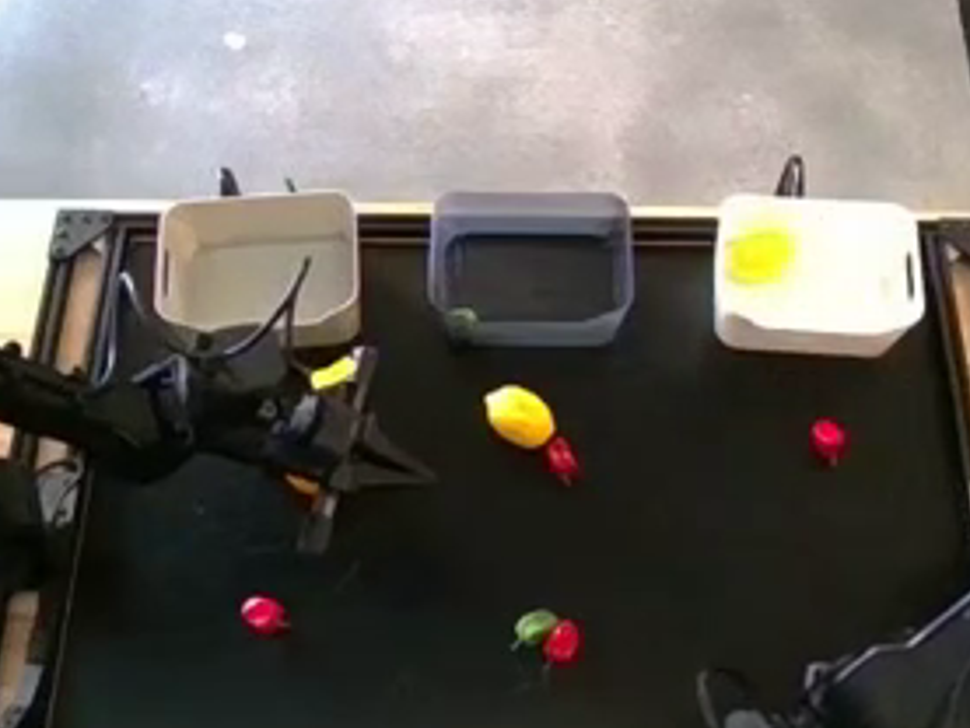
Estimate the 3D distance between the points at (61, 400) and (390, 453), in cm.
27.2
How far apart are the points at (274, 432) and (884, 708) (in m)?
0.505
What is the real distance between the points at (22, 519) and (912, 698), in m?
0.683
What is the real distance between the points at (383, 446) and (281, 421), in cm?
8.9
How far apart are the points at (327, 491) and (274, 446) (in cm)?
6.1
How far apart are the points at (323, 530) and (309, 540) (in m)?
0.014
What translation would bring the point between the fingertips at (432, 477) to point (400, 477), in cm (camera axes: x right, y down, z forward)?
-2.6, -0.1, -1.9
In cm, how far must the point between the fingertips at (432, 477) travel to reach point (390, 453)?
4.5
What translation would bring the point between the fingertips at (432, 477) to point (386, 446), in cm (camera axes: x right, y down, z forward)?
-3.8, -2.8, -1.8
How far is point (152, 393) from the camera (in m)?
0.898
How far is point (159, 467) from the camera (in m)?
0.884
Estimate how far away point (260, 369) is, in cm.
85.3
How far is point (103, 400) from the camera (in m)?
0.847
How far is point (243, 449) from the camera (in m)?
0.917
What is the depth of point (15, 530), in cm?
90.4
